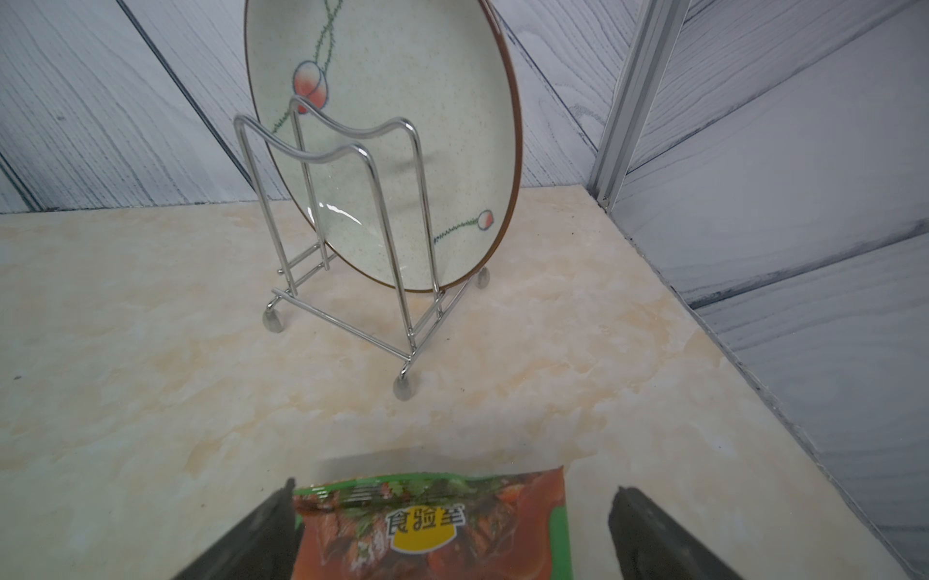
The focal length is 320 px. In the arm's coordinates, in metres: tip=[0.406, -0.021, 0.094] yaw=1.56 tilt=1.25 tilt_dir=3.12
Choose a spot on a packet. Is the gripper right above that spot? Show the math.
Packet: at (432, 532)
Where the gripper would land: (456, 532)
Error right in the picture ≈ -0.009 m
Error up in the picture ≈ 0.001 m
Picture right, in the arm's axes = (cos(yaw), sin(yaw)) = (cos(1.56), sin(1.56)) = (0.011, 1.000)
Picture up, in the arm's axes = (-sin(yaw), cos(yaw)) = (-1.000, 0.011)
Move = error right × picture right + error up × picture up = -0.009 × (0.011, 1.000) + 0.001 × (-1.000, 0.011) = (-0.001, -0.009) m
Goal = tip + move = (0.406, -0.021) + (-0.001, -0.009) = (0.405, -0.030) m
Length of the move = √((-0.001)² + (-0.009)²) = 0.009 m
Lined up (within 0.02 m)? 0.009 < 0.02, so yes
